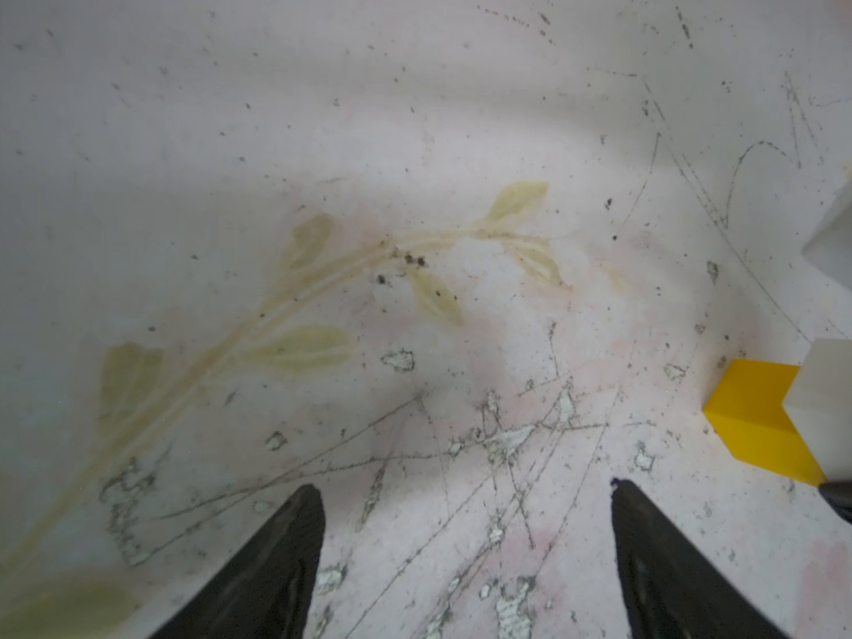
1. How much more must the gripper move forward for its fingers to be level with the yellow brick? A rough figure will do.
Approximately 2in.
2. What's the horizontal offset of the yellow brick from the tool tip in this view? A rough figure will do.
Right 4in.
